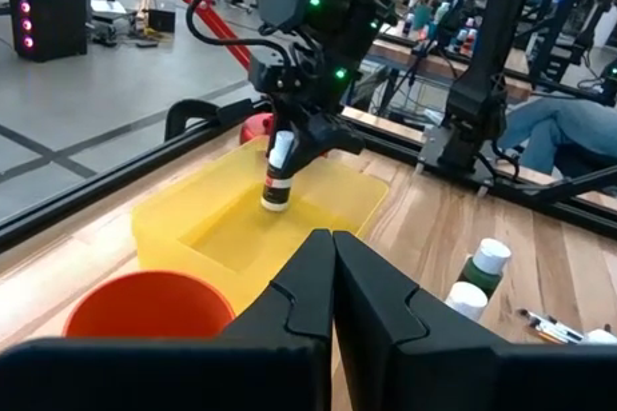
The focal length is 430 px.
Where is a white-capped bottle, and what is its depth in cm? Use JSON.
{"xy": [281, 179], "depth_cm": 52.0}
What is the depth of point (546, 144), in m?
2.144
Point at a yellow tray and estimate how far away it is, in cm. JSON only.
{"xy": [210, 222], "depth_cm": 50.4}
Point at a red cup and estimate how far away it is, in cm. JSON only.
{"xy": [147, 319], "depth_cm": 26.5}
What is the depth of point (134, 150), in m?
2.290
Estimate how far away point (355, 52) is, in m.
0.447
